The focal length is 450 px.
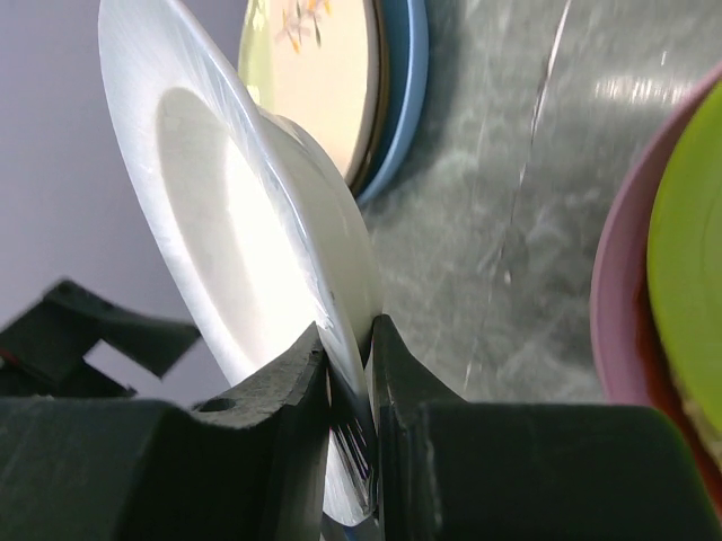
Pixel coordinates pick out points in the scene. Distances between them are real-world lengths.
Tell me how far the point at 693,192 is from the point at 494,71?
0.454 feet

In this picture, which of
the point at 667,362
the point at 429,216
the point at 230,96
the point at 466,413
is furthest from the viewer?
the point at 429,216

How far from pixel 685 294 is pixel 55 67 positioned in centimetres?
67.4

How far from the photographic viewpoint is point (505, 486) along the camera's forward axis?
1.18 inches

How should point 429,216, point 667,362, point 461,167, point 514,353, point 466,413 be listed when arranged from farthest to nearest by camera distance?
point 429,216
point 461,167
point 514,353
point 667,362
point 466,413

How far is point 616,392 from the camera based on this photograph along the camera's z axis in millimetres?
168

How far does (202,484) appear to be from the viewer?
4.3 cm

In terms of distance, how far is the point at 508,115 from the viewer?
233mm

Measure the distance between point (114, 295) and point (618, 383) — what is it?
696 mm

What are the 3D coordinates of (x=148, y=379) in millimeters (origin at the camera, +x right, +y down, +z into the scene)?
(-380, 191, 755)

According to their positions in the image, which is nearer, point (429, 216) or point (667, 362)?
point (667, 362)

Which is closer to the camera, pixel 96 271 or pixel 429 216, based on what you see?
pixel 429 216

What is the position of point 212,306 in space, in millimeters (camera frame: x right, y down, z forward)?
(-77, 18, 216)

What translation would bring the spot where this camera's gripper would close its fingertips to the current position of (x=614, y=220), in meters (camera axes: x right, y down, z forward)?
(0.094, -0.036, 0.011)

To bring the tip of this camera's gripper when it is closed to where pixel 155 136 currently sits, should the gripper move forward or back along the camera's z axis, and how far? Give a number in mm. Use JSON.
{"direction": "forward", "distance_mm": 25}

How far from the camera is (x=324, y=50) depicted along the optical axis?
0.307 metres

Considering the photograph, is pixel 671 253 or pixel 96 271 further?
pixel 96 271

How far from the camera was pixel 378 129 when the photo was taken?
0.909 feet

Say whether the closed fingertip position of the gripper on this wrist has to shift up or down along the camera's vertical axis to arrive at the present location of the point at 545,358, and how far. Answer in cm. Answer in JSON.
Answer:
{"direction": "down", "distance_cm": 2.8}

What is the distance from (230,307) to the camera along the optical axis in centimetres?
21.4

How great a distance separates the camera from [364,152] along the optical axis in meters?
0.286

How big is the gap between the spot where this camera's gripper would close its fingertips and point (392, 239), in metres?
0.197

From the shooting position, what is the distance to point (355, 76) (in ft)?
0.918

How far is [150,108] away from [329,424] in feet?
0.428

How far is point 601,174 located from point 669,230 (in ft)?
0.204

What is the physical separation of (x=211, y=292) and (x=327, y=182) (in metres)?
0.108

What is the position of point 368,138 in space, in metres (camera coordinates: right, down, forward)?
(-0.001, -0.082, 0.280)
